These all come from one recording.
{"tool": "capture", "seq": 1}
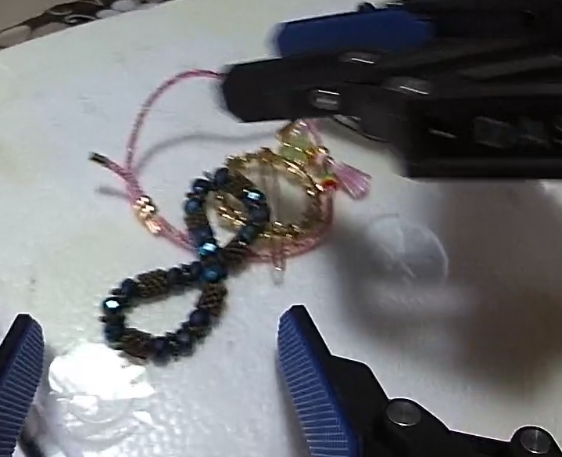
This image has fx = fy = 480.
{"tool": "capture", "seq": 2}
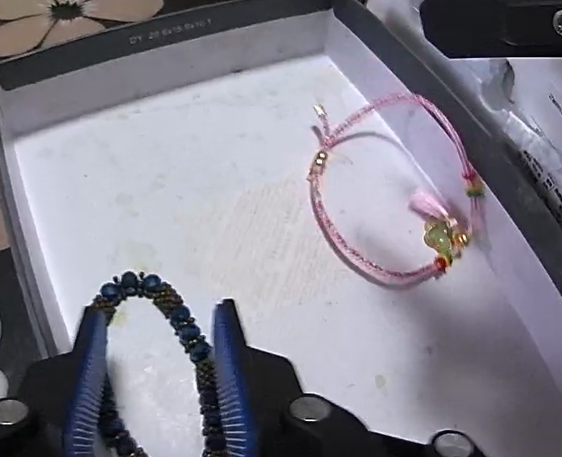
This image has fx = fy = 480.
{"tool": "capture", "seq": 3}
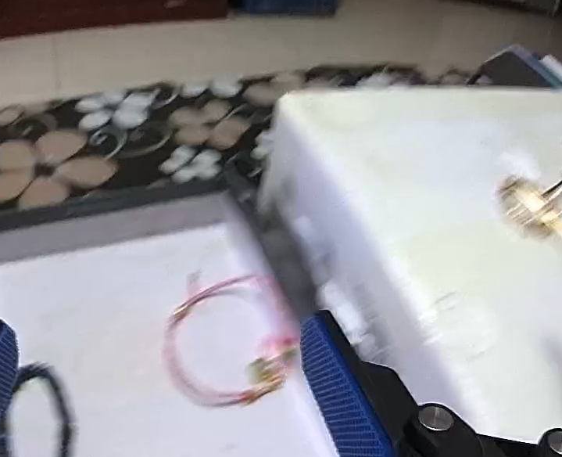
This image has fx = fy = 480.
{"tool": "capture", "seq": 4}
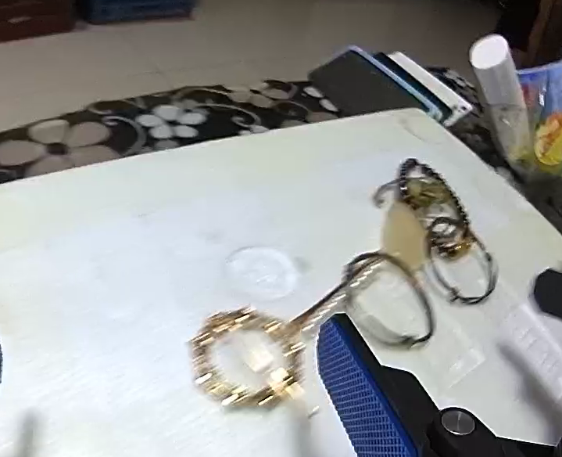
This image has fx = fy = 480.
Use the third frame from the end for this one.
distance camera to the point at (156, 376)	142 millimetres.
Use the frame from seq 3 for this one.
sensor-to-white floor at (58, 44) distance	1361 millimetres.
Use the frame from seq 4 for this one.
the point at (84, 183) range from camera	210 millimetres.
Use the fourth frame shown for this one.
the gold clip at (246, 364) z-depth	168 millimetres.
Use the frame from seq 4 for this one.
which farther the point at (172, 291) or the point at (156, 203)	The point at (156, 203).
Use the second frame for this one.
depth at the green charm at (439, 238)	190 millimetres.
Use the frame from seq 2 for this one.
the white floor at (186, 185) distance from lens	181 millimetres.
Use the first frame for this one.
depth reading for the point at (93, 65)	197 millimetres.
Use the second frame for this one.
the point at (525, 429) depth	156 millimetres.
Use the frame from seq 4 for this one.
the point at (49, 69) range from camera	1260 millimetres.
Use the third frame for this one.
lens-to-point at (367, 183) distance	235 millimetres.
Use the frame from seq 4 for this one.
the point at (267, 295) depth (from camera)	193 millimetres.
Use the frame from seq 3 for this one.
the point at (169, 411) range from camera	228 millimetres.
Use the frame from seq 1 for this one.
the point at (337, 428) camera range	83 millimetres.
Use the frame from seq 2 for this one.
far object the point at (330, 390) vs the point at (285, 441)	The point at (330, 390).
